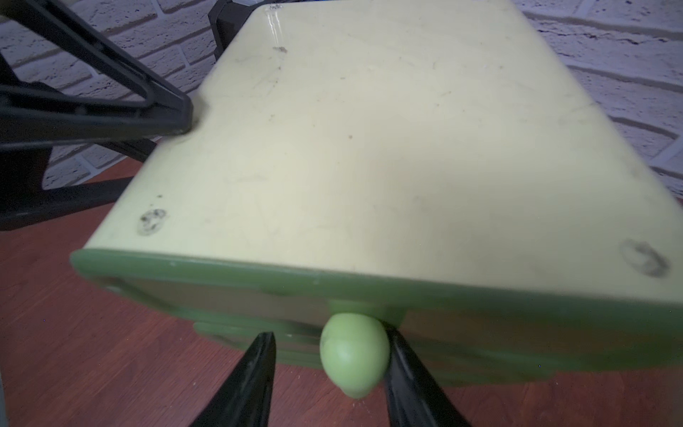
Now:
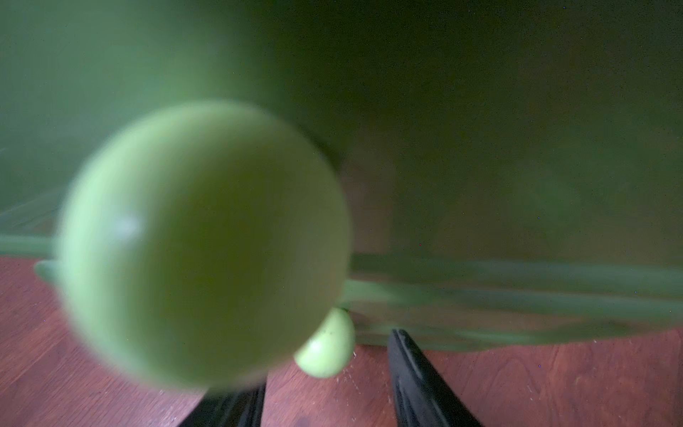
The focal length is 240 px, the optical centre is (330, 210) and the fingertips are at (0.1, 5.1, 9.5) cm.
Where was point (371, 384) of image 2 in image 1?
[380, 409]
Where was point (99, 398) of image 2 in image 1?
[165, 410]
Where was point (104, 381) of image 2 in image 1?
[168, 397]
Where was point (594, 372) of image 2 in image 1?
[555, 408]
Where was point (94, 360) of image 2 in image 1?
[160, 379]
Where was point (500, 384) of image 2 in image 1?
[481, 414]
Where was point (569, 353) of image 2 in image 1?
[536, 392]
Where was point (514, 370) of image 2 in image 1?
[493, 404]
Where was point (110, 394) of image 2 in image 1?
[174, 408]
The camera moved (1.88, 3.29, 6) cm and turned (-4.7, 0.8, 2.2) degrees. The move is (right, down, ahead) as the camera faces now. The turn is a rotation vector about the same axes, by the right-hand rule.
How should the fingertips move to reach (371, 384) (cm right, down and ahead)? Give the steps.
Match in image 1: (380, 409)
Lens distortion: small
Without the rotation = (380, 409) rotated by (4.7, -0.8, -2.2) degrees = (380, 376)
Parallax in x = 380 − 371 = 9 px, too small to triangulate
Depth ≈ 16.7 cm
Right of the camera ≈ 2.9 cm
Down from the camera ≈ 11.4 cm
From the fingertips = (right, down, depth) − fingertips = (2.9, 11.4, 16.7) − (0.1, 5.1, 9.5) = (2.8, 6.3, 7.2) cm
Between the fingers? no
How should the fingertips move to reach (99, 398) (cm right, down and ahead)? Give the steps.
Match in image 1: (165, 410)
Lens distortion: small
Without the rotation = (165, 410) rotated by (4.7, -0.8, -2.2) degrees = (178, 386)
Parallax in x = 178 − 99 = 79 px
Pixels from centre = 178 − 330 = -152 px
Depth = (focal length × move right − pixels from centre × move ahead) ÷ parallax = (240 × 1.88 − (-152) × 6) ÷ 79 = (451.2 − (-912)) ÷ 79 = 1363.2 ÷ 79 = 17.3 cm
Right of the camera ≈ -16.8 cm
Down from the camera ≈ 12.8 cm
From the fingertips = (right, down, depth) − fingertips = (-16.8, 12.8, 17.3) − (0.1, 5.1, 9.5) = (-16.9, 7.7, 7.8) cm
Between the fingers? no
